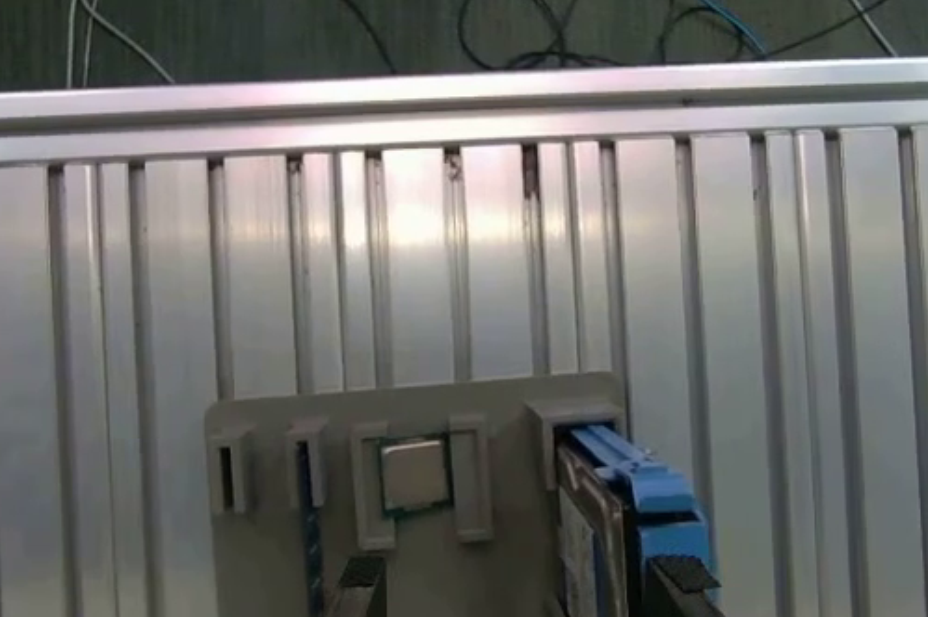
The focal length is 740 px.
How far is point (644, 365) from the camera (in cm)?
37.8
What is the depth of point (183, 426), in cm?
36.9
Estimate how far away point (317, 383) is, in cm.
37.1
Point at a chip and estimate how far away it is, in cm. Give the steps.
Pixel: (415, 478)
Edges: (413, 437), (417, 509)
Size in the image = √((417 - 413)² + (509 - 437)²) = 72 px
Real size ≈ 3.5 cm
Depth = focal length · real size / size in the image = 740 · 3.5 / 72 = 36.0 cm
